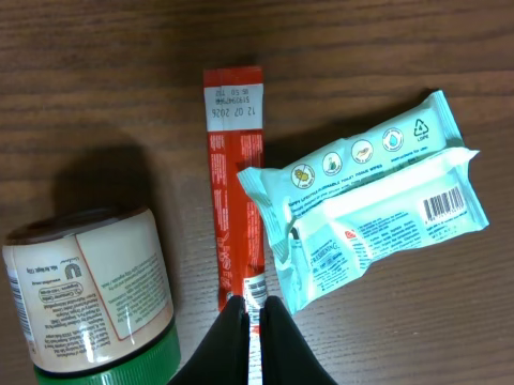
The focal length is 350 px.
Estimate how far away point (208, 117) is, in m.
0.193
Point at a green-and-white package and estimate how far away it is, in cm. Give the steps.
Location: (353, 206)
Opposite edges: (269, 241), (468, 160)
Size in the image = √((468 − 269)² + (241 − 160)²) = 215 px
Real size ≈ 12.5 cm
Distance = focal length × real size ÷ size in the image = 350 × 12.5 ÷ 215 = 20.3 cm
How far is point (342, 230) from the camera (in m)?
0.187
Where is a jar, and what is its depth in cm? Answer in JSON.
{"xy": [82, 257], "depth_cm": 13.7}
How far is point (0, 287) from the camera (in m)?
0.202
